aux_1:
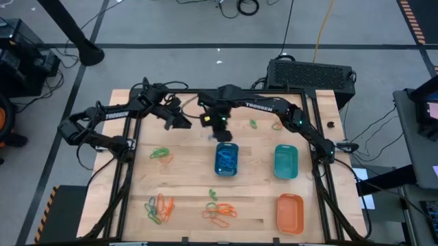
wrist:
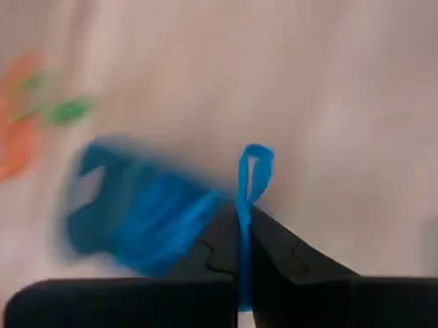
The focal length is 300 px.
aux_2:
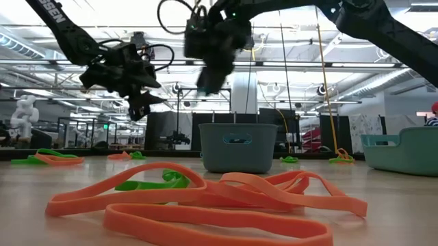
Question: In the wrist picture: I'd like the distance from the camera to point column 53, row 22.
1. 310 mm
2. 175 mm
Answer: 1. 310 mm

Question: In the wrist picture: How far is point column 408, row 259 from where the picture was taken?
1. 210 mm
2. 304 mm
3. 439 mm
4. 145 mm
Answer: 1. 210 mm

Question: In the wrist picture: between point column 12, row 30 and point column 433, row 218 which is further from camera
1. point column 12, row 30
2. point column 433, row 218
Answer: 1. point column 12, row 30

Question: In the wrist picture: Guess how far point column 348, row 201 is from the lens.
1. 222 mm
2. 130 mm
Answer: 1. 222 mm

